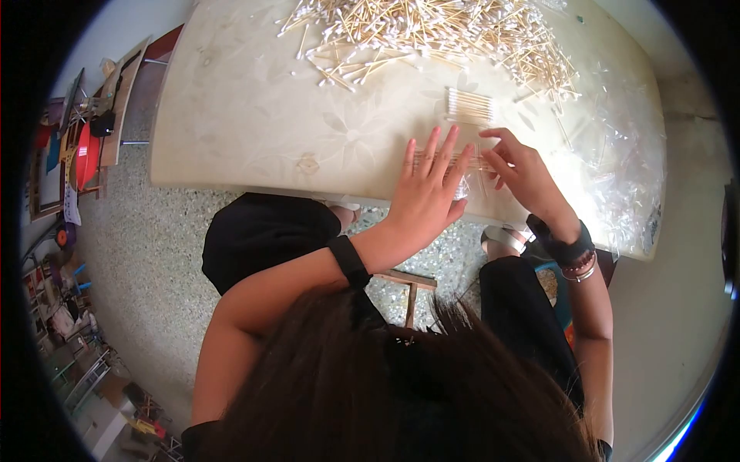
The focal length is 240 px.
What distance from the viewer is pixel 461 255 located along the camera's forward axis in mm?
753

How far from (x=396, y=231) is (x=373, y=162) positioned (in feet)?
0.359

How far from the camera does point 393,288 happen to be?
2.621ft

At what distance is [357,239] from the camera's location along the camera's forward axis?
24.2cm

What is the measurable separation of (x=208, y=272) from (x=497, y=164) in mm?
379

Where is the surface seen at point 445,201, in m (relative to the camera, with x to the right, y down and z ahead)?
(0.078, -0.046, 0.271)

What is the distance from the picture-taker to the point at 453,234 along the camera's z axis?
0.739 m

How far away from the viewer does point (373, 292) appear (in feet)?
2.614

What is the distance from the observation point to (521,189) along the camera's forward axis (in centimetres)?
23.3

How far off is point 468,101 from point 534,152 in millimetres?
117

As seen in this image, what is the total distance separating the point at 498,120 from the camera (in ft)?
0.898

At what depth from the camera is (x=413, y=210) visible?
0.257 metres

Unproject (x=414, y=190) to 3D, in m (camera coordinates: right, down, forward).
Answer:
(0.040, -0.057, 0.269)

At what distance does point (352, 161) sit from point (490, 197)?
0.642 ft

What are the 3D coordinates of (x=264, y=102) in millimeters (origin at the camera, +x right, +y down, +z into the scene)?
(-171, -205, 278)

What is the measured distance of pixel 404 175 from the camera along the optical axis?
279 millimetres
